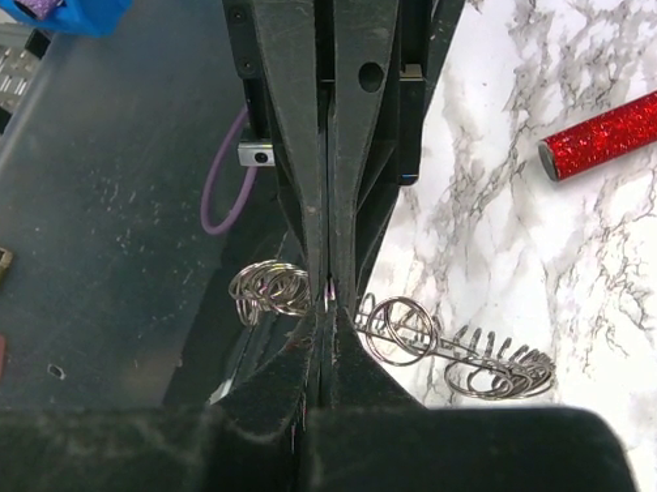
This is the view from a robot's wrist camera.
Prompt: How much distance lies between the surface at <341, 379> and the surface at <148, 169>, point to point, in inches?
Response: 21.6 in

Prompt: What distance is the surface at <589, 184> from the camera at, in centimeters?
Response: 43.1 cm

